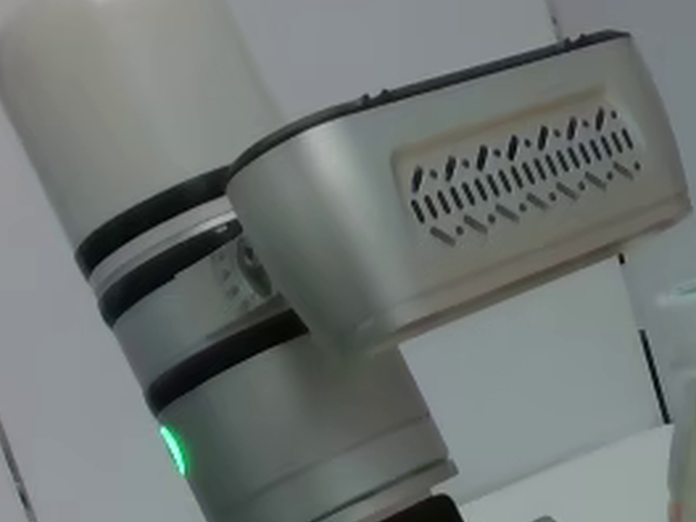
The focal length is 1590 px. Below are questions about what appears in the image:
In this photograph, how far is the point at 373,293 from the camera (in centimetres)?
30.4

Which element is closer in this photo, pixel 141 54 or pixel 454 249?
pixel 454 249

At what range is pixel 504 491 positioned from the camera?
102.2 centimetres

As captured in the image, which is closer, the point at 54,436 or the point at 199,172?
the point at 199,172

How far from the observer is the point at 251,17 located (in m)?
0.976

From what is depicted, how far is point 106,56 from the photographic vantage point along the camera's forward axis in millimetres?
353

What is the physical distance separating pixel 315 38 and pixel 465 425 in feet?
0.854

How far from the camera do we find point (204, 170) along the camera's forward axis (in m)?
0.349

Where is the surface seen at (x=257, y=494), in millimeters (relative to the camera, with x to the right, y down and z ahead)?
(-19, 49, 336)

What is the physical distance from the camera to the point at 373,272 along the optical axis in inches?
11.95

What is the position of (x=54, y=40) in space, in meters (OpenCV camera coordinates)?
(-0.061, -0.046, 0.356)

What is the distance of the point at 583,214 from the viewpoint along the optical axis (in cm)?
32.6

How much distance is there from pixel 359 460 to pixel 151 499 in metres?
0.642

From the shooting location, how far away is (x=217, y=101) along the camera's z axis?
1.171 feet

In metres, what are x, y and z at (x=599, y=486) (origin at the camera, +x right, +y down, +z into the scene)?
(0.153, 0.138, 0.965)

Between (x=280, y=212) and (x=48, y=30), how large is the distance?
79mm

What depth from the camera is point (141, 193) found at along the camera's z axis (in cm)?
34.8

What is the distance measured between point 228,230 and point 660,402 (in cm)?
77.7

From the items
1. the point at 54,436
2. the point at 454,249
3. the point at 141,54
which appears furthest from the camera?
the point at 54,436

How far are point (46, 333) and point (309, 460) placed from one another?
625 mm

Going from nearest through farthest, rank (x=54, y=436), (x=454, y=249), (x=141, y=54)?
(x=454, y=249), (x=141, y=54), (x=54, y=436)
